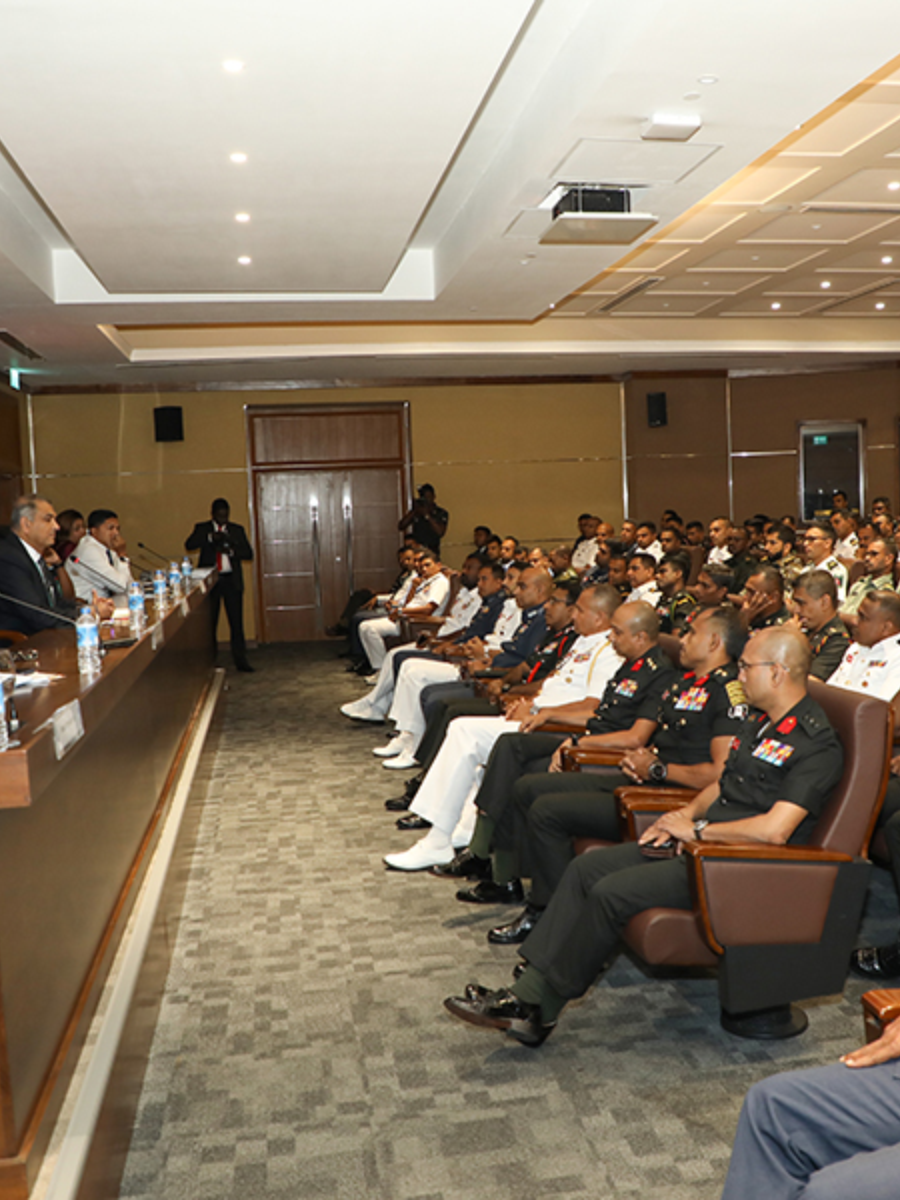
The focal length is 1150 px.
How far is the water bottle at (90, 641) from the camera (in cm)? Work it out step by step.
Endpoints: (86, 606), (91, 677)
Physical size ~ 24.0 cm
Size in the image = sqrt((91 - 86)**2 + (677 - 606)**2) = 71 px
Distance from the camera = focal length * physical size / size in the image = 1150 * 24.0 / 71 = 388.7 cm
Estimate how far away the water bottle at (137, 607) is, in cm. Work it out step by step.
Endpoints: (134, 582), (138, 638)
Physical size ~ 26.7 cm
Size in the image = sqrt((138 - 134)**2 + (638 - 582)**2) = 56 px
Distance from the camera = focal length * physical size / size in the image = 1150 * 26.7 / 56 = 548.3 cm
